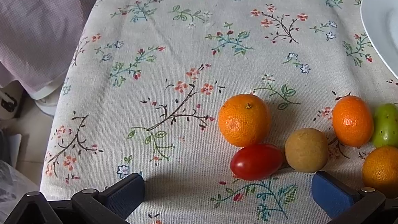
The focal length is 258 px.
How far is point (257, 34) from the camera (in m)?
0.219
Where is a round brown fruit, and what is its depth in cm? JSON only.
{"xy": [306, 150], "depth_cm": 13.9}
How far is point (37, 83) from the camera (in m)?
0.406
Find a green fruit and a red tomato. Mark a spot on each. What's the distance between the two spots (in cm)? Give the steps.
Green fruit: pixel (388, 126), depth ~ 14.4 cm
Red tomato: pixel (255, 162), depth ~ 14.3 cm
Difference in the image plane ~ 9.0 cm
Depth difference = 14.4 - 14.3 = 0.1 cm
Straight-line distance = sqrt(difference in the image plane**2 + depth difference**2) = sqrt(9.0**2 + 0.1**2) = 9.0 cm
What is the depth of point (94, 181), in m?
0.151
